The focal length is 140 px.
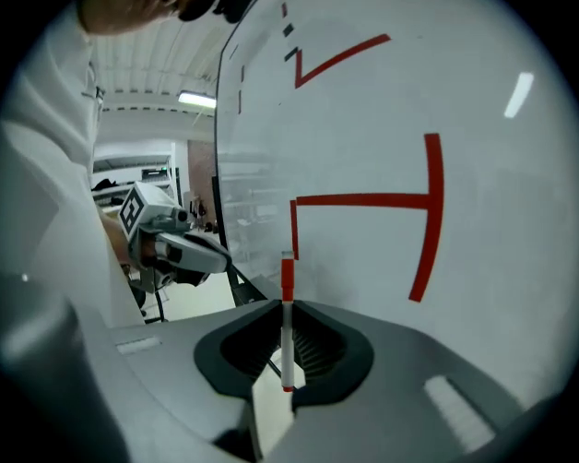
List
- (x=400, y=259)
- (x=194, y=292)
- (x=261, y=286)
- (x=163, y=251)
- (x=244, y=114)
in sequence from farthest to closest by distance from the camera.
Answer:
(x=194, y=292), (x=261, y=286), (x=244, y=114), (x=163, y=251), (x=400, y=259)

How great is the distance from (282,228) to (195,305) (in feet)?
5.417

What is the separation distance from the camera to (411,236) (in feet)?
0.272

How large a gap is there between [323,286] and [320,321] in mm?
91

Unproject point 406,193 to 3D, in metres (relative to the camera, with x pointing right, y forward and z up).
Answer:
(0.083, 0.081, 0.027)

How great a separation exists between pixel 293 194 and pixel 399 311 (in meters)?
0.165

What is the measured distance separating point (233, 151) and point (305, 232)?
10.53 inches

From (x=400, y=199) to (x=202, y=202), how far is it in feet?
16.622

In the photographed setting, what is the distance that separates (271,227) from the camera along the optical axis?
220 millimetres

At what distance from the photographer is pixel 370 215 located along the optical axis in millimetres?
105

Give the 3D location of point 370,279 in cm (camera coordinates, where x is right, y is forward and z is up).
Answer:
(7.4, 11.4, -4.4)

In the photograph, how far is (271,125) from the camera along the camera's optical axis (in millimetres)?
171

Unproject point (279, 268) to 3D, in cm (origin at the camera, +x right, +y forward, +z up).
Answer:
(-1.6, 22.6, -6.2)

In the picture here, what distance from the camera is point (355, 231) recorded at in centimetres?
11.8

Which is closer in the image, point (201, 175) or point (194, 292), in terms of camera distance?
point (194, 292)

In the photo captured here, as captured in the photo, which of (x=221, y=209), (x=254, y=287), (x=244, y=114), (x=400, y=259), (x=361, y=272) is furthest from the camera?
(x=221, y=209)

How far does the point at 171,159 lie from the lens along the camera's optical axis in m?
1.388

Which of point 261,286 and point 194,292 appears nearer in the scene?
point 261,286

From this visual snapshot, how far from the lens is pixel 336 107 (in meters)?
0.100

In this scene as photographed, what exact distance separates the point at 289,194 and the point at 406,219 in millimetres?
130

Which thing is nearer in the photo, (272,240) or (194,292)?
(272,240)

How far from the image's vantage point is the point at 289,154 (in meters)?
0.158

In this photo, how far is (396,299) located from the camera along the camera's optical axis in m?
0.096
